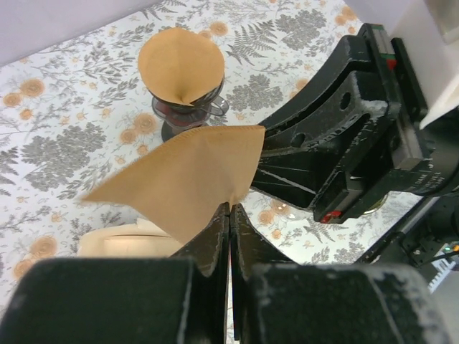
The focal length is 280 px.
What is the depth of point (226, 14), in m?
0.66
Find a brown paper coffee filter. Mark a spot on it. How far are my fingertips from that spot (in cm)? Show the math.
Where the fingertips would meet: at (229, 210), depth ≈ 14.9 cm
Brown paper coffee filter: at (181, 62), depth ≈ 39.6 cm
Ahead = object depth - fingertip depth = 39.6 - 14.9 = 24.7 cm
Right of the fingertips ≈ -7.2 cm
Down from the fingertips ≈ -17.5 cm
Total distance = sqrt(ahead^2 + right^2 + down^2) = sqrt(24.7^2 + (-7.2)^2 + (-17.5)^2) = 31.1 cm
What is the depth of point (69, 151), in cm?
51.4
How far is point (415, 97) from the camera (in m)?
0.12
